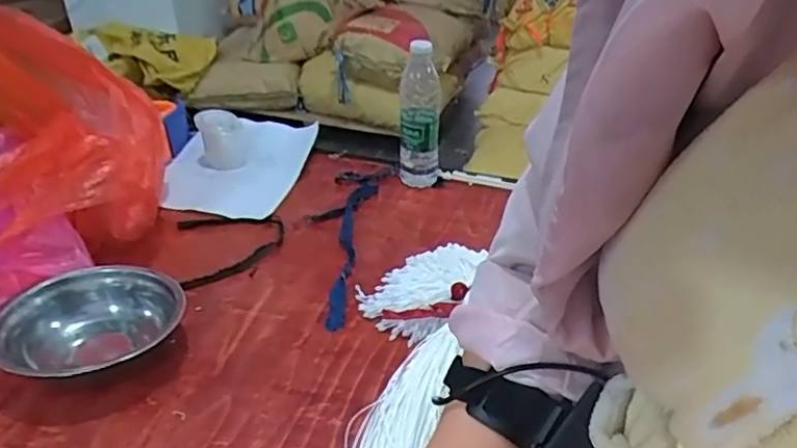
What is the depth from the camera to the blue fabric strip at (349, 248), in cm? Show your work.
Edges: (365, 179), (327, 329)
Physical span parallel to the image plane ≈ 20.8 cm
Span in pixels = √((365 − 327)² + (329 − 179)²) = 155 px
Focal length ≈ 590 px
Depth = focal length × physical span / span in pixels = 590 × 20.8 / 155 = 79.2 cm
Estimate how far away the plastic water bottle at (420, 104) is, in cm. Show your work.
Edges: (421, 39), (419, 188)
Physical span parallel to the image plane ≈ 22.6 cm
Span in pixels = √((421 − 419)² + (188 − 39)²) = 149 px
Depth = focal length × physical span / span in pixels = 590 × 22.6 / 149 = 89.5 cm
